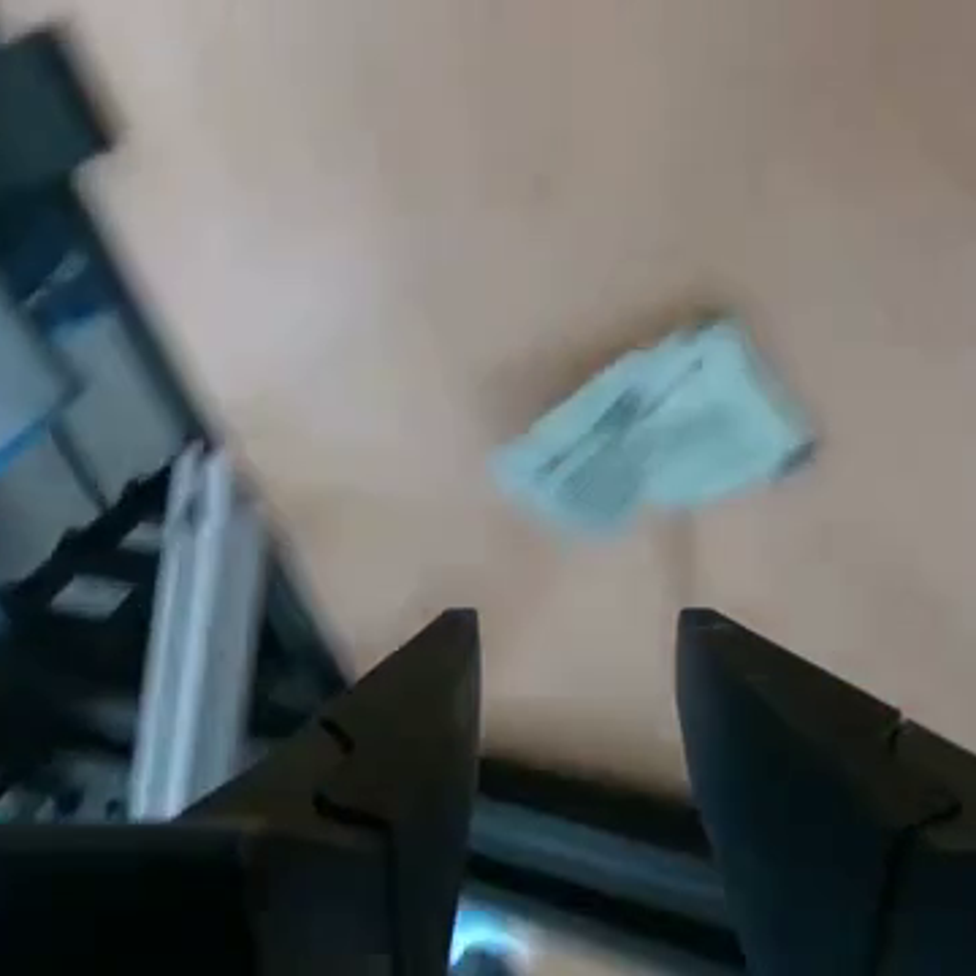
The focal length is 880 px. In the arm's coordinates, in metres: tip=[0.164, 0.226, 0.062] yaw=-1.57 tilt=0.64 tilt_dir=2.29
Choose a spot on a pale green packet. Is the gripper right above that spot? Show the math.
Pale green packet: pixel (662, 432)
Spot straight below the gripper: (743, 362)
Gap right in the picture ~ -0.012 m
Gap up in the picture ~ -0.021 m
Picture right, in the arm's axes = (cos(yaw), sin(yaw)) = (cos(-1.57), sin(-1.57)) = (0.001, -1.000)
Picture up, in the arm's axes = (-sin(yaw), cos(yaw)) = (1.000, 0.001)
Move = gap right * picture right + gap up * picture up = -0.012 * (0.001, -1.000) + (-0.021) * (1.000, 0.001) = (-0.021, 0.012) m
New position = tip + move = (0.164, 0.226) + (-0.021, 0.012) = (0.143, 0.238) m
Distance to move = sqrt((-0.021)**2 + 0.012**2) = 0.024 m
Lined up (within 0.02 m)? 0.024 >= 0.02, so no
